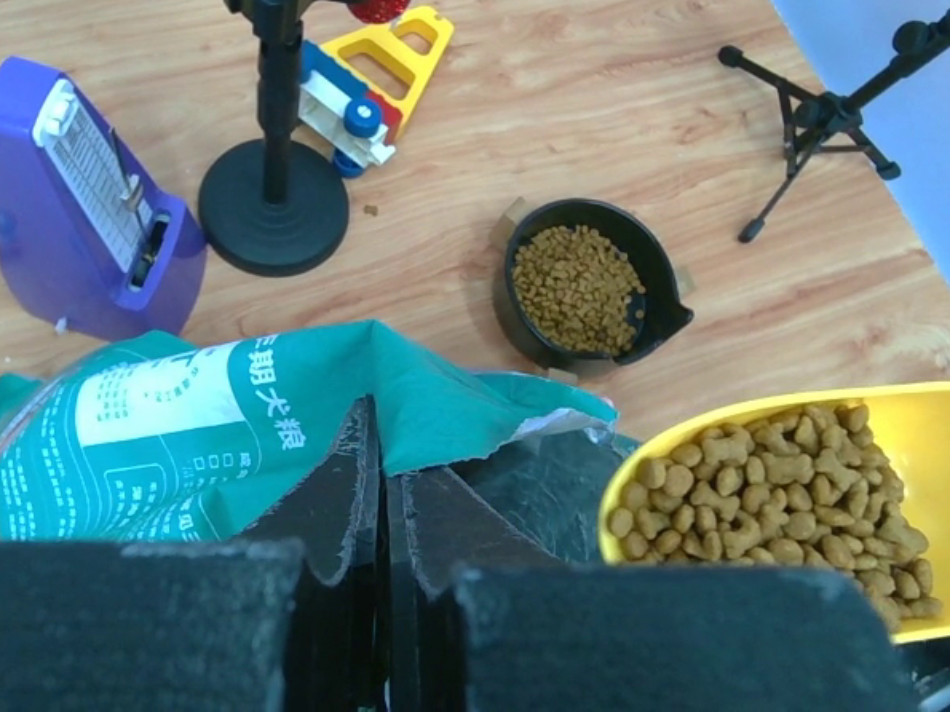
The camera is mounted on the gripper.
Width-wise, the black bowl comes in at 5.2 inches.
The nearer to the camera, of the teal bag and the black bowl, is the teal bag.
